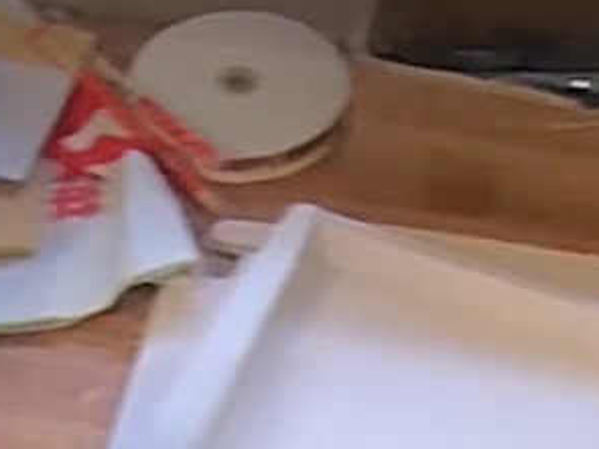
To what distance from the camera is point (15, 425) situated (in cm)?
66.1

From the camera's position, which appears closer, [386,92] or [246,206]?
[386,92]

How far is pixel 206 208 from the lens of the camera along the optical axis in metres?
0.757

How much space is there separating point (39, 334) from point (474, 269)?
24.8cm

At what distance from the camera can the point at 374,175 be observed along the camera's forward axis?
723 mm

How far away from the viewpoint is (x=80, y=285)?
0.722 metres

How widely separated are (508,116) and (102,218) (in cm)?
25.2

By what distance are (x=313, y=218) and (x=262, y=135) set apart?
9.1 centimetres

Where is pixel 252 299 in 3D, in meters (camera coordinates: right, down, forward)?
(-0.026, 0.041, 0.672)

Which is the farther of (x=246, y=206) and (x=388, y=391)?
(x=246, y=206)

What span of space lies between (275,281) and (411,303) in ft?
0.247

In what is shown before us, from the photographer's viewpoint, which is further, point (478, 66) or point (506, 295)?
point (478, 66)

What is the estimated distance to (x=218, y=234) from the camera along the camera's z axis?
0.744 meters

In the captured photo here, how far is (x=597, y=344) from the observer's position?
0.658m

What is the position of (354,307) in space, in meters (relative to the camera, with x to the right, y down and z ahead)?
(0.030, 0.045, 0.673)

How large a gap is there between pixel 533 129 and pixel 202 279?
202mm

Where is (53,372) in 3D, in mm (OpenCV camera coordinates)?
(-137, 82, 681)

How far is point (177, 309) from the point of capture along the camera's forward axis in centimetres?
69.3

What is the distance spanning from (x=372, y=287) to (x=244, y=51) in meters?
0.229

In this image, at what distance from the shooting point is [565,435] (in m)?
0.640

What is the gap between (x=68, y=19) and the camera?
0.882 metres
